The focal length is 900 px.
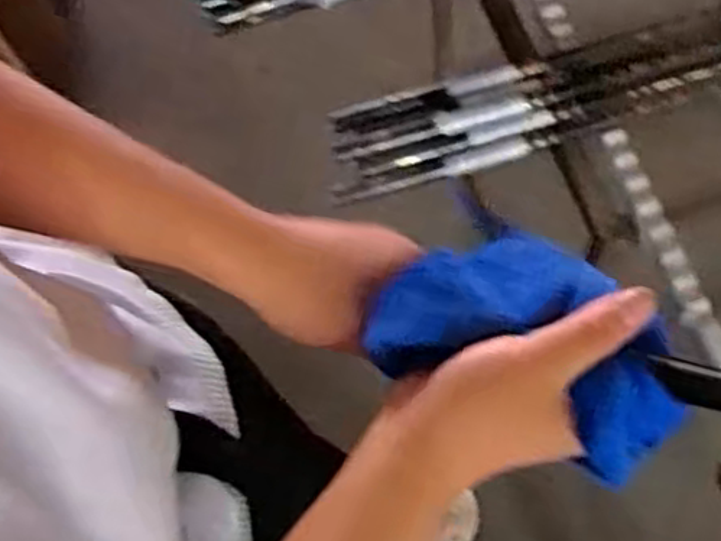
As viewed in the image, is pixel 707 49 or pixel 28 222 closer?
pixel 28 222

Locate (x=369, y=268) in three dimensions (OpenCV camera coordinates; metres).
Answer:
(0.005, -0.001, 0.423)

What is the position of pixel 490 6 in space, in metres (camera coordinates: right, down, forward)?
(0.142, -0.288, 0.976)

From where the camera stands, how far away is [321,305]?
0.422m

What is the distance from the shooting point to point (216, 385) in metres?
0.533

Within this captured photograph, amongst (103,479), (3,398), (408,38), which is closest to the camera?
(3,398)

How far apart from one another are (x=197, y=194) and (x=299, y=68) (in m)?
1.269

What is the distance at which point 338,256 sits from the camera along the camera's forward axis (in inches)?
16.85

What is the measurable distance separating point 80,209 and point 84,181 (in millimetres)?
12

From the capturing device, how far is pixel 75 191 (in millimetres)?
413

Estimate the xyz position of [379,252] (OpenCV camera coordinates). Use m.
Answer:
(0.010, -0.009, 0.431)

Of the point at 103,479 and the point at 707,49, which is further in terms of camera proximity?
the point at 707,49

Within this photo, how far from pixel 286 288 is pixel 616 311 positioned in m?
0.152

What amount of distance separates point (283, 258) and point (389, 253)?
4.9 cm

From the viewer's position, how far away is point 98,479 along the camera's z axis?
0.346 metres

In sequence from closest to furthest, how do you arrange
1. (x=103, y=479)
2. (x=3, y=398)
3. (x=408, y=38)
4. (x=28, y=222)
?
(x=3, y=398) < (x=103, y=479) < (x=28, y=222) < (x=408, y=38)

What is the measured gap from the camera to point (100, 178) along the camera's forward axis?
416 mm

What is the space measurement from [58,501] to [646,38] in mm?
779

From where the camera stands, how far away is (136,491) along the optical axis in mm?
372

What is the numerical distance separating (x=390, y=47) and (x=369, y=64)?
0.050 m

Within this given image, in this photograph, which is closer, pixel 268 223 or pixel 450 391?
pixel 450 391

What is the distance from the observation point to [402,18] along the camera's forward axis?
158.6cm

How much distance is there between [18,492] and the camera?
0.305 m
